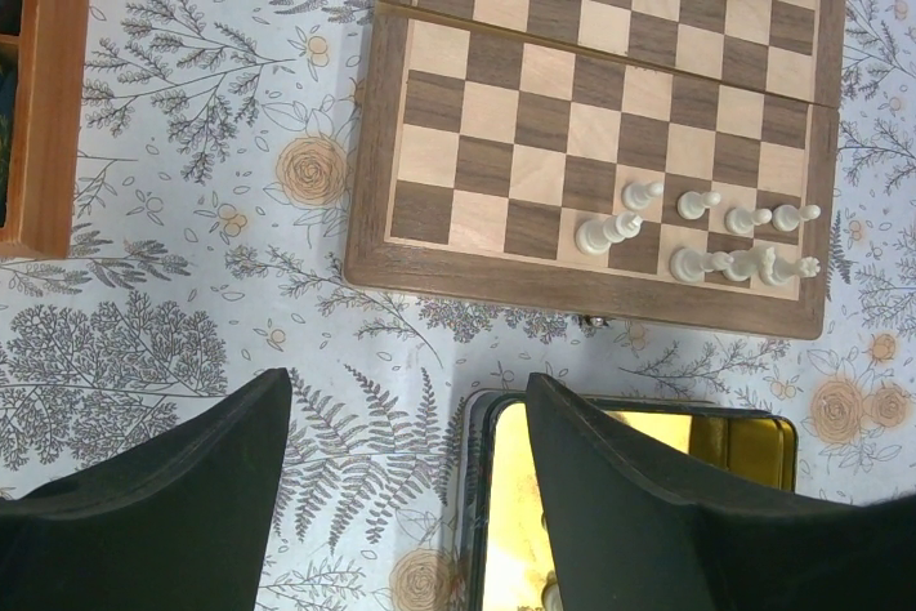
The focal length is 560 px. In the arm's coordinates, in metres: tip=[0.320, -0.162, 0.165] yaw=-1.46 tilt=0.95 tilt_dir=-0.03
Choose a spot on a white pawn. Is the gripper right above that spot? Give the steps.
White pawn: pixel (790, 215)
Spot straight below the gripper: (358, 366)
Gap right in the image ≈ 0.248 m
Gap up in the image ≈ 0.089 m
Image right, in the arm's axes = (cos(yaw), sin(yaw)) = (cos(-1.46), sin(-1.46)) = (0.111, -0.994)
Image up, in the arm's axes = (-sin(yaw), cos(yaw)) = (0.994, 0.111)
Move = gap right · image right + gap up · image up = 0.248 · (0.111, -0.994) + 0.089 · (0.994, 0.111) = (0.116, -0.237) m
Goal = tip + move = (0.320, -0.162) + (0.116, -0.237) = (0.436, -0.399) m
Distance to move = √(0.116² + (-0.237)²) = 0.264 m
Lined up (within 0.02 m)? 0.264 ≥ 0.02, so no
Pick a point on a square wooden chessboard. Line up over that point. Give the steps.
Square wooden chessboard: pixel (519, 123)
Spot straight below the gripper: (358, 366)
Gap right in the image ≈ 0.083 m
Gap up in the image ≈ 0.133 m
Image right, in the arm's axes = (cos(yaw), sin(yaw)) = (cos(-1.46), sin(-1.46)) = (0.111, -0.994)
Image up, in the arm's axes = (-sin(yaw), cos(yaw)) = (0.994, 0.111)
Move = gap right · image right + gap up · image up = 0.083 · (0.111, -0.994) + 0.133 · (0.994, 0.111) = (0.141, -0.068) m
Goal = tip + move = (0.320, -0.162) + (0.141, -0.068) = (0.461, -0.230) m
Distance to move = √(0.141² + (-0.068)²) = 0.157 m
Lined up before the move (within 0.02 m)? 0.157 ≥ 0.02, so no
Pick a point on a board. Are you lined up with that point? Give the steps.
Board: pixel (755, 44)
Spot straight below the gripper: (358, 366)
Gap right in the image ≈ 0.233 m
Gap up in the image ≈ 0.194 m
Image right, in the arm's axes = (cos(yaw), sin(yaw)) = (cos(-1.46), sin(-1.46)) = (0.111, -0.994)
Image up, in the arm's axes = (-sin(yaw), cos(yaw)) = (0.994, 0.111)
Move = gap right · image right + gap up · image up = 0.233 · (0.111, -0.994) + 0.194 · (0.994, 0.111) = (0.219, -0.210) m
Goal = tip + move = (0.320, -0.162) + (0.219, -0.210) = (0.539, -0.372) m
Distance to move = √(0.219² + (-0.210)²) = 0.303 m
Lined up (within 0.02 m)? 0.303 ≥ 0.02, so no
